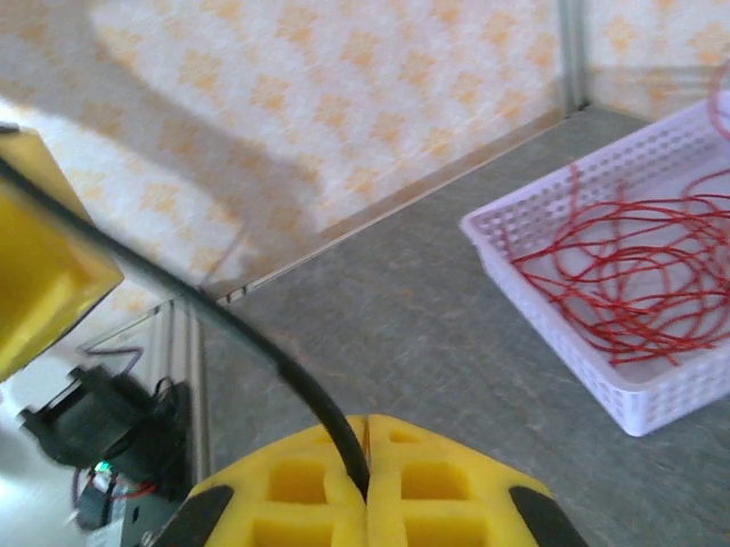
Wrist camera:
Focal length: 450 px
Q1. Check which of pixel column 443, row 276 and pixel column 335, row 433 is farther from the camera.
A1. Of the two, pixel column 443, row 276 and pixel column 335, row 433, the farther is pixel column 443, row 276.

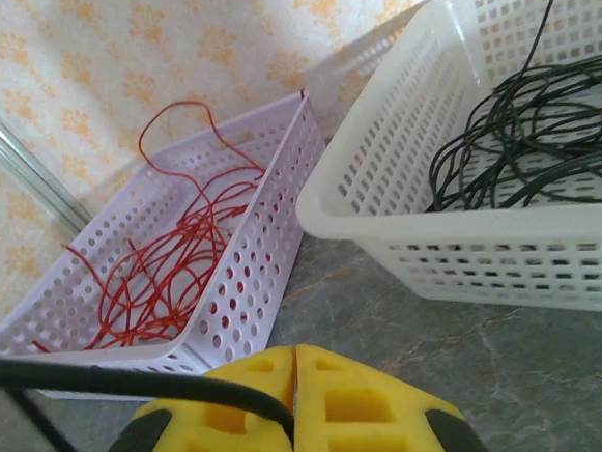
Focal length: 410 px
Q2. Check which of pixel column 419, row 291 and pixel column 174, row 87 is farther from the camera.
A2. Of the two, pixel column 419, row 291 and pixel column 174, row 87, the farther is pixel column 174, row 87.

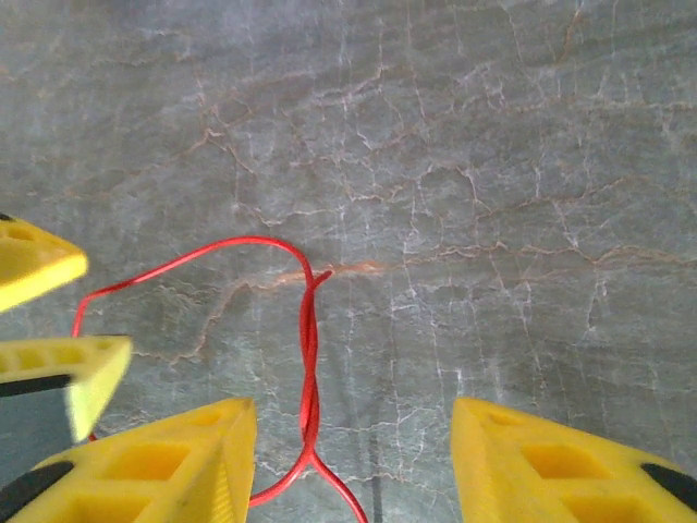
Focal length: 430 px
Q3. Check which of pixel column 175, row 47 and pixel column 484, row 439 is farther from the camera.
A3. Of the two, pixel column 175, row 47 and pixel column 484, row 439, the farther is pixel column 175, row 47.

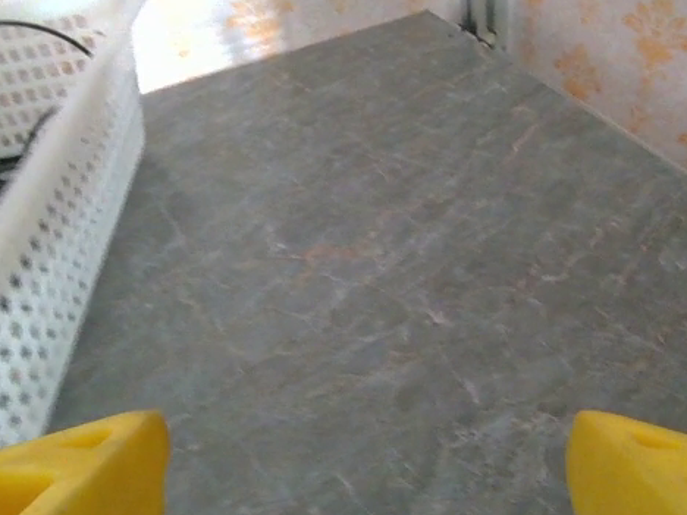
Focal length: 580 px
Q4. Check which of pixel column 652, row 279 and pixel column 382, row 15 is farther from the camera.
A4. Of the two, pixel column 652, row 279 and pixel column 382, row 15, the farther is pixel column 382, row 15.

